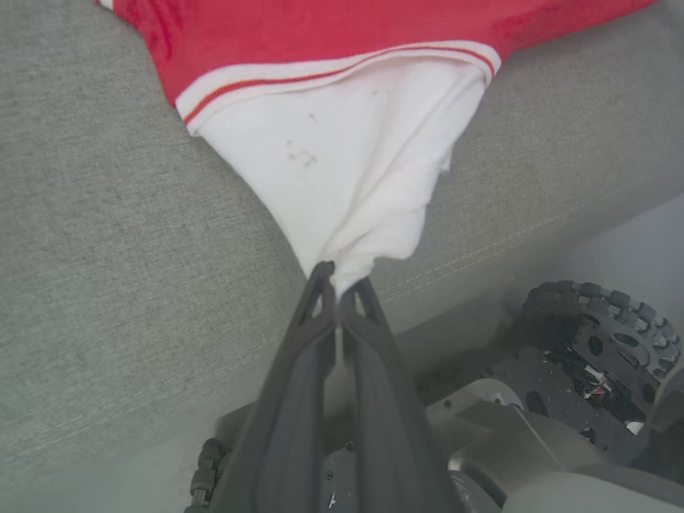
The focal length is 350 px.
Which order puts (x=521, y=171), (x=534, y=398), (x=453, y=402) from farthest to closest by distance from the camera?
1. (x=534, y=398)
2. (x=453, y=402)
3. (x=521, y=171)

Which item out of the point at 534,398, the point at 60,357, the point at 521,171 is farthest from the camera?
the point at 534,398

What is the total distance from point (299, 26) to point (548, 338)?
518mm

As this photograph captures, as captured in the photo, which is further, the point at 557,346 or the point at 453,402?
the point at 557,346

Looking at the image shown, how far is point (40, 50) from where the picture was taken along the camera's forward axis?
6.04 inches

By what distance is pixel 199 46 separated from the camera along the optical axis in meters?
0.161

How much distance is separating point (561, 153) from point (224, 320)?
0.241 metres

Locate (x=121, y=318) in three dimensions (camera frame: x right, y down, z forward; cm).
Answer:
(-9.7, 2.7, 15.5)

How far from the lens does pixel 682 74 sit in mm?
280

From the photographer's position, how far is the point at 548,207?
0.237 metres

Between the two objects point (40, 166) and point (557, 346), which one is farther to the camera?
point (557, 346)

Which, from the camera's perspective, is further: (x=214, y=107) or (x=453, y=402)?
(x=453, y=402)

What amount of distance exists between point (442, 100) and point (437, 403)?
37.1cm

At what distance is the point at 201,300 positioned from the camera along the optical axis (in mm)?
166

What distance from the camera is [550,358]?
19.29 inches

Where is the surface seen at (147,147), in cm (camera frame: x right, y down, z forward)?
(-9.0, -5.1, 16.1)

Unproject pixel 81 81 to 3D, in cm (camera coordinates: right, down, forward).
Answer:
(-11.9, -8.0, 15.6)

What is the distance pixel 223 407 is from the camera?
185 mm

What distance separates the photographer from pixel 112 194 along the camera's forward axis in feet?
0.511

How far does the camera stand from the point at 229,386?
182 millimetres

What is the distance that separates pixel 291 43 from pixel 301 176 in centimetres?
7.3

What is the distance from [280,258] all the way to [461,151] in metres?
0.126

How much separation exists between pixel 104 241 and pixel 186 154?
5.3 cm
